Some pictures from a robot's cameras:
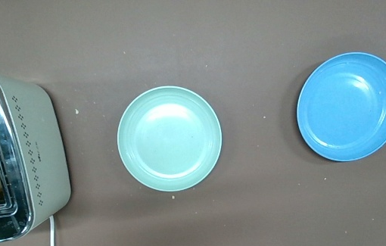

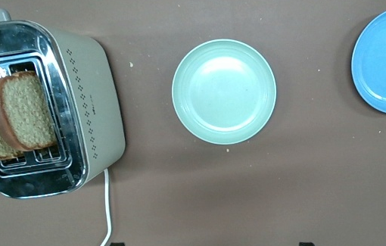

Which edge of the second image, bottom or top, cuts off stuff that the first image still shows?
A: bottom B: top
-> B
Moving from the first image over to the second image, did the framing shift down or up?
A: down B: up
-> A
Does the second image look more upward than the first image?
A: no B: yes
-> A
